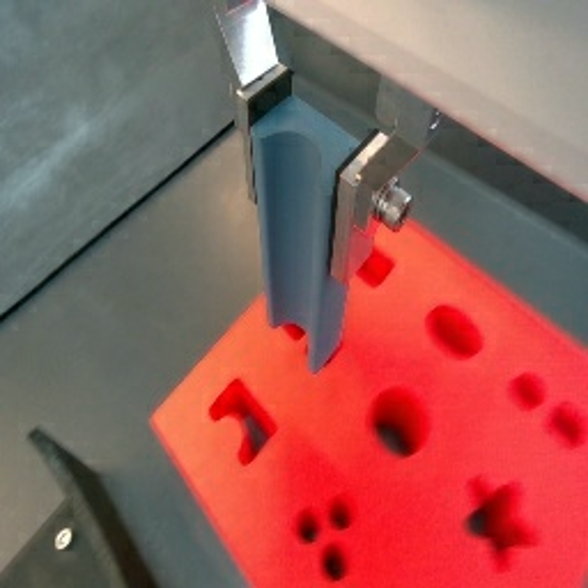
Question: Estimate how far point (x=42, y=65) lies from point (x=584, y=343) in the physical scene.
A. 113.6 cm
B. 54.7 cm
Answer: B.

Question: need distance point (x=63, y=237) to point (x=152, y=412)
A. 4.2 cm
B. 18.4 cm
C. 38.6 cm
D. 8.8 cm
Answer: B.

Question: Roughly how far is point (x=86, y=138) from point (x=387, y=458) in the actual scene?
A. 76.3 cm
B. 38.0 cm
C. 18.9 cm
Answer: B.

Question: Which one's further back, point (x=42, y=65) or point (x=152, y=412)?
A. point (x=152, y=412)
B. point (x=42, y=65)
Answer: B.

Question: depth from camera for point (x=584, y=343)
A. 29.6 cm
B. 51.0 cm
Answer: A.

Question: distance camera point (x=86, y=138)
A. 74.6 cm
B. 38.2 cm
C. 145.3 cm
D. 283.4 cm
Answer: B.

